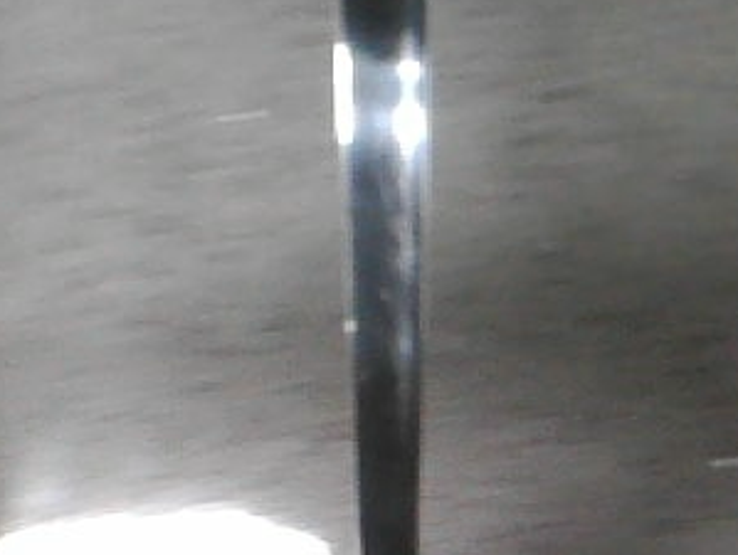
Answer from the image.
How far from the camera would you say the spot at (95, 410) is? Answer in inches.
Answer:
9.0 inches
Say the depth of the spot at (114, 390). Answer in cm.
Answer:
22.8 centimeters
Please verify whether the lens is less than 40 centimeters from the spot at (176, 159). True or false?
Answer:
true
